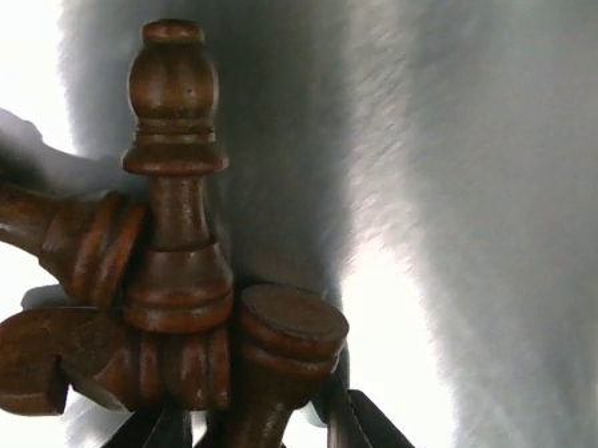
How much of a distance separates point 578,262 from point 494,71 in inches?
1.53

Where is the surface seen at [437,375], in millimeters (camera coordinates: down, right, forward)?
(29, 26, 101)

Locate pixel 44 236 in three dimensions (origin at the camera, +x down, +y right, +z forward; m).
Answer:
(0.002, -0.037, 0.073)

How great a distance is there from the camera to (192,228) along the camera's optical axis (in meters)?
0.076

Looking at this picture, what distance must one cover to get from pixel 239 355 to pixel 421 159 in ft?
0.144

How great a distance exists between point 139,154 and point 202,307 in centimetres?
2.4

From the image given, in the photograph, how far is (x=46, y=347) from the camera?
77mm

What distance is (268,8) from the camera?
80 mm

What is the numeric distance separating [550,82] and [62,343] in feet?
0.292

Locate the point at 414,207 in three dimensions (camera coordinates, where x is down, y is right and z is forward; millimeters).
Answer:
(-3, 20, 92)

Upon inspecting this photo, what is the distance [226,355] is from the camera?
0.077m

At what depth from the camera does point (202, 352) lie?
2.98 inches

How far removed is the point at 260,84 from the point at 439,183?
0.113 feet

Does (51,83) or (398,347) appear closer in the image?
(51,83)

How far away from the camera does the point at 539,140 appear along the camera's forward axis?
0.092 metres

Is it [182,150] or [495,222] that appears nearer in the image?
[182,150]

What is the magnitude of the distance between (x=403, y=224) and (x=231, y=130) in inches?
1.33

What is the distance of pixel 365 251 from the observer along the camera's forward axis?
93 mm

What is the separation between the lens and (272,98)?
84 millimetres

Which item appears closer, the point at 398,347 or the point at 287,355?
the point at 287,355

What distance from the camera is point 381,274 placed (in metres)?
0.094
